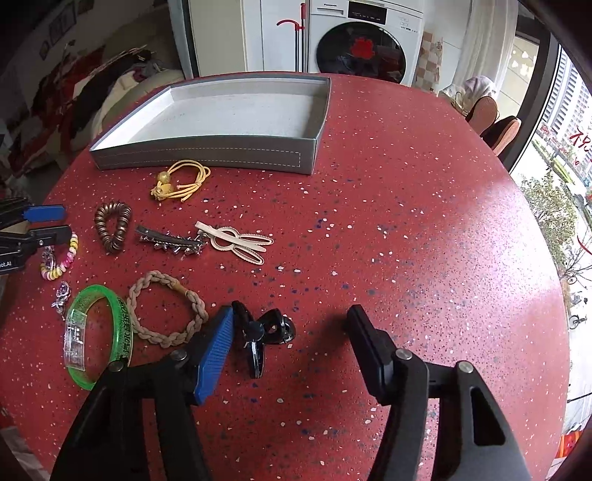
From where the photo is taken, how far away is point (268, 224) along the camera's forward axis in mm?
159

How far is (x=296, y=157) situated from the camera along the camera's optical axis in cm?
17.1

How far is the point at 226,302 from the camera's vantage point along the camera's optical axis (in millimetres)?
130

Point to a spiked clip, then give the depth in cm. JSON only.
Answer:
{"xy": [170, 241], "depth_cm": 14.5}

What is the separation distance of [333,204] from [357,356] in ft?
0.375

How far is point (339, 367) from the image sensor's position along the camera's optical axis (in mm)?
110

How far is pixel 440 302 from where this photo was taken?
12.7 centimetres

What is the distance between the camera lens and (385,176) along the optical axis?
0.190m

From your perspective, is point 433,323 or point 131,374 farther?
point 433,323

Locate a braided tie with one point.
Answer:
(163, 276)

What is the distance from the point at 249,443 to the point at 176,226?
0.509 feet

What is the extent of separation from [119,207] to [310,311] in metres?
0.186

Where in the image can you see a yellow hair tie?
[181,181]

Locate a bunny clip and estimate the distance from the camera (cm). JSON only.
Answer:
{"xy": [237, 241], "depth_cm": 14.9}

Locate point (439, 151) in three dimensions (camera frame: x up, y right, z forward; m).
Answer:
(0.129, 0.191, 0.224)

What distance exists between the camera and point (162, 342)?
10.9 cm

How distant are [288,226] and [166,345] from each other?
11.2cm

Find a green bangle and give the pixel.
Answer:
(120, 326)

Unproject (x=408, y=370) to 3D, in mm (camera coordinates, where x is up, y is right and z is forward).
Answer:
(-40, 40, 62)

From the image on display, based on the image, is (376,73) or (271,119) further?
(376,73)

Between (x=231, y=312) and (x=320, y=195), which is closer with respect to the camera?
(x=231, y=312)

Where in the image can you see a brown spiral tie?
[111, 211]

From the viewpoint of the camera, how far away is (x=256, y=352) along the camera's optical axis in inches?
4.02
